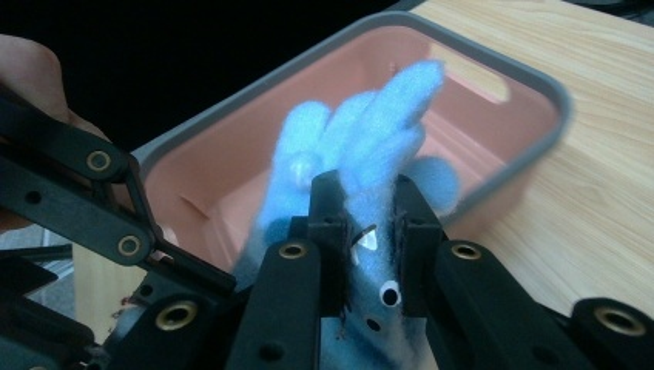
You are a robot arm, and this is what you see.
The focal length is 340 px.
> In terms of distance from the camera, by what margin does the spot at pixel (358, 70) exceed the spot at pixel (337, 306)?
~24 cm
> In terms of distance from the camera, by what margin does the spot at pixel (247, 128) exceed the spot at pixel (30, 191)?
~22 cm
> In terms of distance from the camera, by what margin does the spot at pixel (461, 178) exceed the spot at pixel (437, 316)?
~20 cm
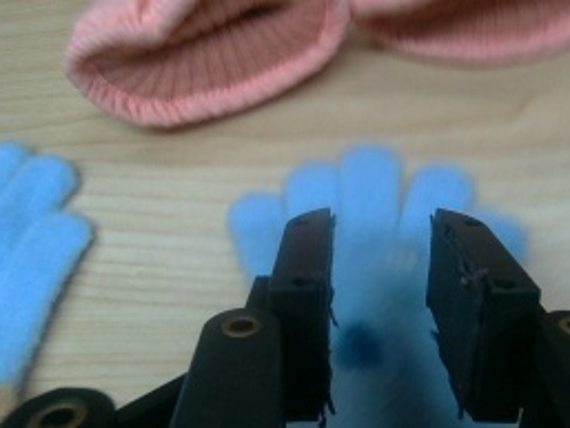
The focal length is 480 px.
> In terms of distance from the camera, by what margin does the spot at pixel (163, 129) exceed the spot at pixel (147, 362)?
~5 cm
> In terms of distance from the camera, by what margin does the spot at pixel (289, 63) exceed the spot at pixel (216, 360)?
~12 cm
